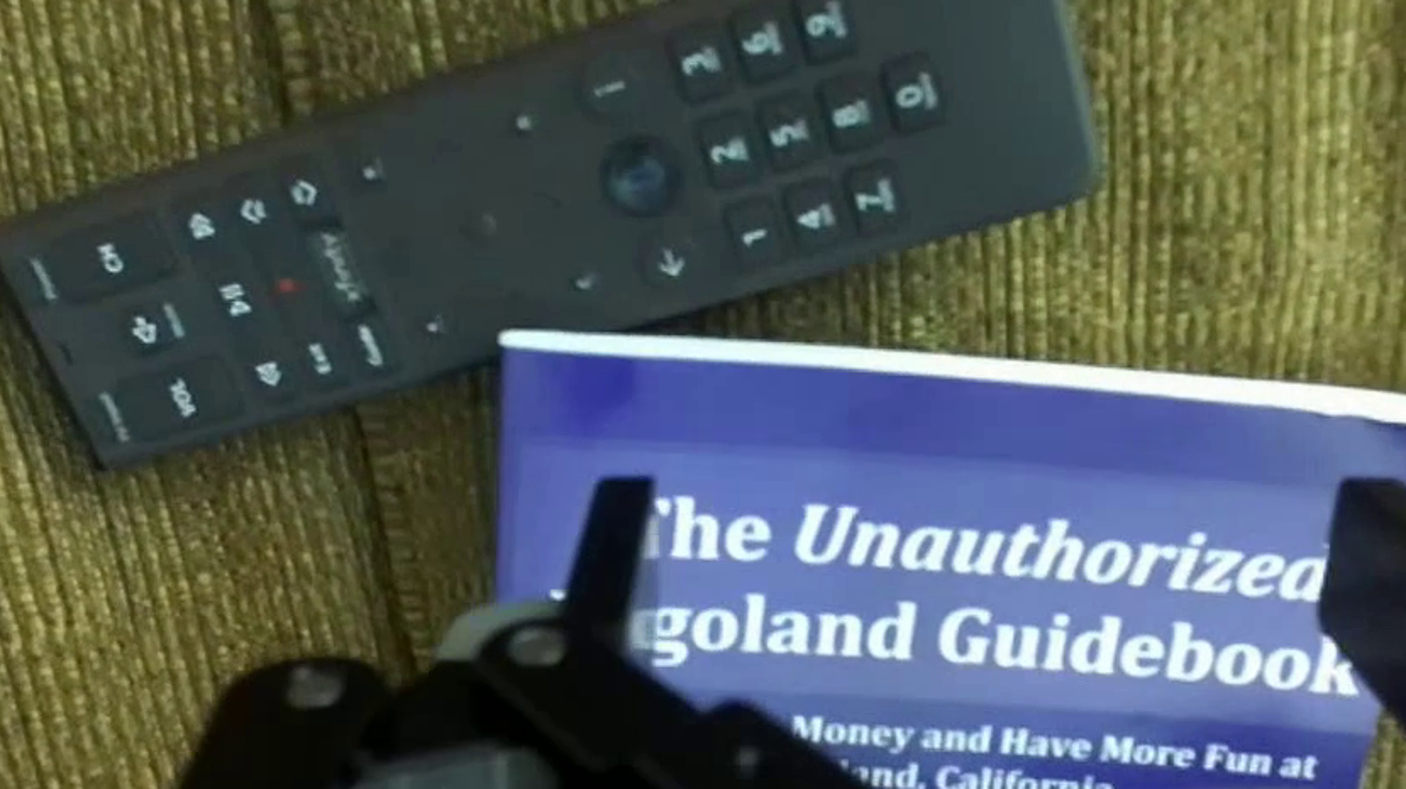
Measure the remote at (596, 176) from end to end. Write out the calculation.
Physical size ≈ 17.0 cm
Endpoints: (34, 343), (1068, 37)
Size in pixels = sqrt((1068 - 34)^2 + (343 - 37)^2) = 1078 px
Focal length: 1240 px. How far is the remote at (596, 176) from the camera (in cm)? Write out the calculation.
Distance = focal length * physical size / size in pixels = 1240 * 17.0 / 1078 = 19.6 cm
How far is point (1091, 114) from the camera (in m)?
0.18
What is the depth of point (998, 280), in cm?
20.8
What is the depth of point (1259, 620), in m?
0.21
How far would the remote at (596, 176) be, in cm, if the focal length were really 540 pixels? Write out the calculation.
Distance = focal length * physical size / size in pixels = 540 * 17.0 / 1078 = 8.5 cm
